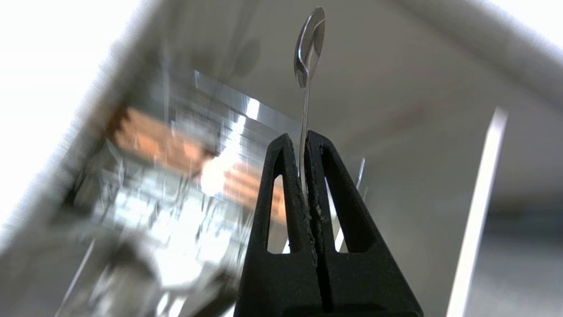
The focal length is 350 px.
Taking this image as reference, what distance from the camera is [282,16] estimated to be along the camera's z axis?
1.416ft

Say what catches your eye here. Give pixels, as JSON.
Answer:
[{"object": "spoon", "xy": [310, 45]}]

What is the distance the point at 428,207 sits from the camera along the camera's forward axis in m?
0.419

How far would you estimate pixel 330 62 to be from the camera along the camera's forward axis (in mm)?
480

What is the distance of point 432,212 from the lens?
410 millimetres

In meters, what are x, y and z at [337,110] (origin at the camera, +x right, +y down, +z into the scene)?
(0.089, -0.077, 0.569)

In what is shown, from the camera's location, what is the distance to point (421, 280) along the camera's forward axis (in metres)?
0.375

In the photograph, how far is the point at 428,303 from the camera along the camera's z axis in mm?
353

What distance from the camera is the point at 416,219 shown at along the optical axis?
427mm

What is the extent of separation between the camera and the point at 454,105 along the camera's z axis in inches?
18.33
